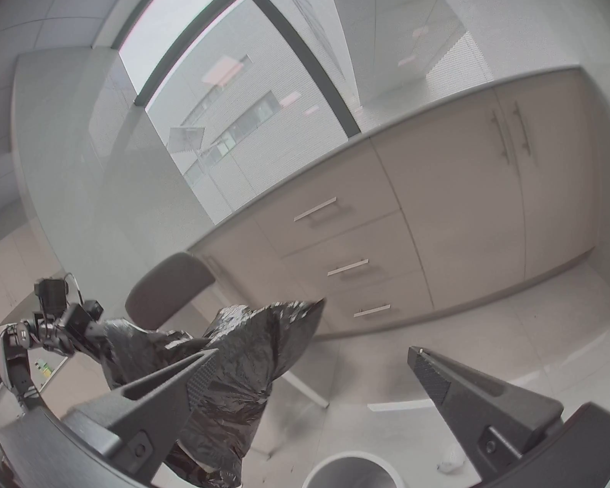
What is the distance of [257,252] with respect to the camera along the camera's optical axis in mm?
748

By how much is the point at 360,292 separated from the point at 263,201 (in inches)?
18.42

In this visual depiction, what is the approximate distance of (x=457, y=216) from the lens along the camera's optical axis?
474mm

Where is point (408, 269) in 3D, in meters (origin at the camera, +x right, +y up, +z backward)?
(0.341, -0.082, -0.599)

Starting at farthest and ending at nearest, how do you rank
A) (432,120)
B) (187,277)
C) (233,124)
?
(233,124), (187,277), (432,120)

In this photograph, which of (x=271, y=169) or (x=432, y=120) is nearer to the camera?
(x=432, y=120)

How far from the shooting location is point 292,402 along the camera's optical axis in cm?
73.5

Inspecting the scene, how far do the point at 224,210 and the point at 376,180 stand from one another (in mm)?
1118

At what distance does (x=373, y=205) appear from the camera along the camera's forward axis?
0.54 meters

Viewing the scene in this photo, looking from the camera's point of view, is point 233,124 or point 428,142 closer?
point 428,142

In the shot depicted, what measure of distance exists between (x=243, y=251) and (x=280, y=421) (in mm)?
756

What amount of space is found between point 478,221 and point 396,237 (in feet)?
0.83

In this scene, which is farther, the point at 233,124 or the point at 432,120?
the point at 233,124

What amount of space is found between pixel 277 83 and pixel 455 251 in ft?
3.51

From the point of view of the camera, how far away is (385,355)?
72.2 centimetres

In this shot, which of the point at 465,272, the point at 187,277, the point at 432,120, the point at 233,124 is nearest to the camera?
the point at 432,120

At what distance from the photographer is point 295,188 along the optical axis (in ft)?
1.92

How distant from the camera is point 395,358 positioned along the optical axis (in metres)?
0.68

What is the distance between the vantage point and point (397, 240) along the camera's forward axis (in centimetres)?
56.7

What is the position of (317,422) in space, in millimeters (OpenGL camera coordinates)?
(47, -690, -595)

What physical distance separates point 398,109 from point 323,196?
0.63 meters

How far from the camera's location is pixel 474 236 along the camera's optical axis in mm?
479

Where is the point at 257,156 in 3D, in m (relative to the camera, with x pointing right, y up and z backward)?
(-0.269, 0.497, -1.065)
